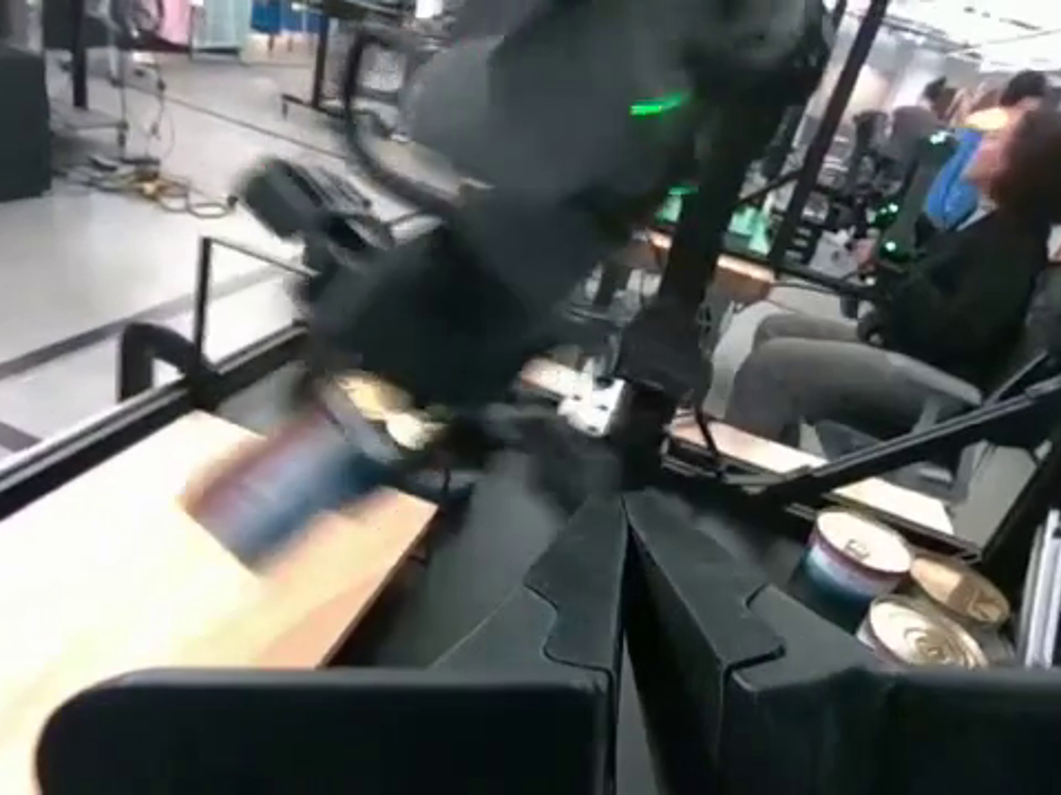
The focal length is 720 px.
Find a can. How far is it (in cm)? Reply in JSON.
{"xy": [914, 637], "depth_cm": 52.0}
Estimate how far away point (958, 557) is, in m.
0.675
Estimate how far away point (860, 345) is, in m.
1.973
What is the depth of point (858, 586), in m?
0.597
